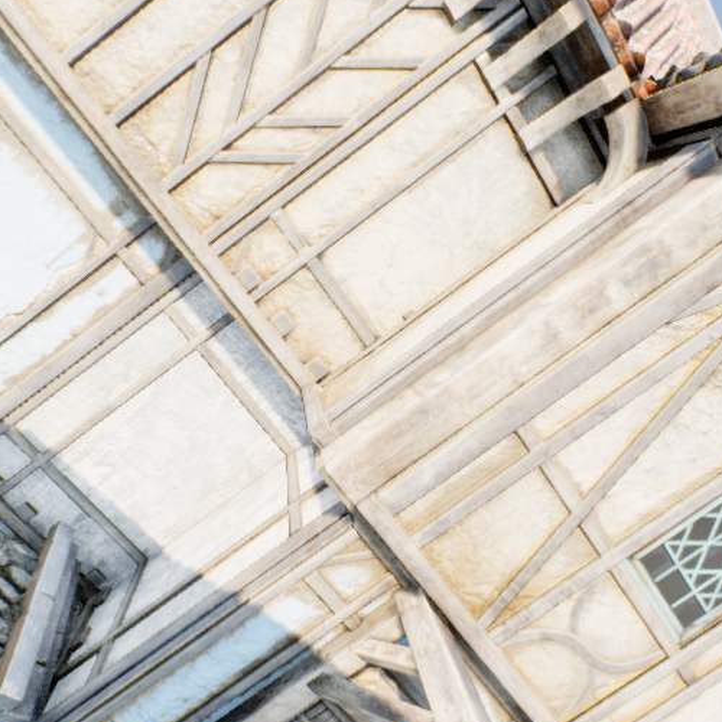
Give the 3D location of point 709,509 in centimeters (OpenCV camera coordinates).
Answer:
(215, 92, 310)

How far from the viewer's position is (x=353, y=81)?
3189 mm

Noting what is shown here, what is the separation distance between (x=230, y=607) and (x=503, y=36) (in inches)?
168

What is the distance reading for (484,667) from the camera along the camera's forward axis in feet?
10.6

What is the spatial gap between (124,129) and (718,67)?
355 cm

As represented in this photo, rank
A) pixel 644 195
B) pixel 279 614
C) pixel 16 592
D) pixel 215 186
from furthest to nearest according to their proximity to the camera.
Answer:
pixel 16 592, pixel 215 186, pixel 279 614, pixel 644 195

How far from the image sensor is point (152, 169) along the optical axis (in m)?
3.09

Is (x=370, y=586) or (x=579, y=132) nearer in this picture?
(x=370, y=586)

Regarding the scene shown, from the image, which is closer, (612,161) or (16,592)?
(612,161)

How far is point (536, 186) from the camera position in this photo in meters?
3.60

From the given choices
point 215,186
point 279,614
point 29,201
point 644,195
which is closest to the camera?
point 644,195

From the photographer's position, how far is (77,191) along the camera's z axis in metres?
3.51

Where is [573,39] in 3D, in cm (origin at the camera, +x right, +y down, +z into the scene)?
(141, -215, 317)

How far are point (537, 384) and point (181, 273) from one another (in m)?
2.89

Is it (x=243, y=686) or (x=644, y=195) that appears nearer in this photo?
(x=644, y=195)

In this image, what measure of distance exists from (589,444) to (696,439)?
26.7 inches

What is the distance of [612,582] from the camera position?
311 cm

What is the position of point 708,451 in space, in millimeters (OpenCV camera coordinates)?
(2076, 541, 2990)

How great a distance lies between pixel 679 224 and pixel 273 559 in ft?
10.1

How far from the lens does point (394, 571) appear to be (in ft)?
9.82

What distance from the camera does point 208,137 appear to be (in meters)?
3.10

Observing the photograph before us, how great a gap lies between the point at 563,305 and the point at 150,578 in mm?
3979

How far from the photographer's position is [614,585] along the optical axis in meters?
3.12
